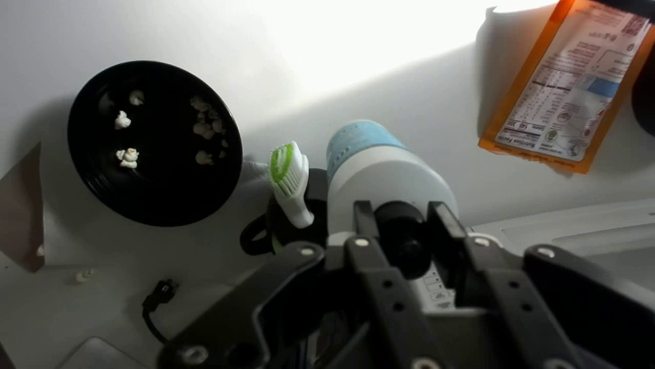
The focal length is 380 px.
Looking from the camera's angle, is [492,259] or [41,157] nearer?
[492,259]

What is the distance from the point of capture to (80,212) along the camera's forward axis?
47.5 centimetres

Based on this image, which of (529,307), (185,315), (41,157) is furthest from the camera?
(185,315)

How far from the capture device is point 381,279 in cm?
9.9

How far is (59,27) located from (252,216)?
11.56 inches

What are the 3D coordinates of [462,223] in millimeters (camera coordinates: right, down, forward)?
(177, 50, 503)

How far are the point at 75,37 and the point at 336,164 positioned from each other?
14.60 inches

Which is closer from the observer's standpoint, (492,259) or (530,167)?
(492,259)

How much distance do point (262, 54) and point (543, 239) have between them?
38.3 cm

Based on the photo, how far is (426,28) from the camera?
16.34 inches

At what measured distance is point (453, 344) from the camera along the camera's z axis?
8.5cm

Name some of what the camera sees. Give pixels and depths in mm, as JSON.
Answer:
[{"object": "bottle", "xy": [391, 176], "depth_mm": 170}]

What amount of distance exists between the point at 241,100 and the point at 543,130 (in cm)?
36.3

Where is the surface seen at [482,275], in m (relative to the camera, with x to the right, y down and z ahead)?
(0.042, 0.025, 0.104)

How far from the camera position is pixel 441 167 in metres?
0.474

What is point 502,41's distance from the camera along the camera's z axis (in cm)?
42.3

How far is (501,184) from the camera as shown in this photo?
48.5 cm

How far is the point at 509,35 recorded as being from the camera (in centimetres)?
42.1
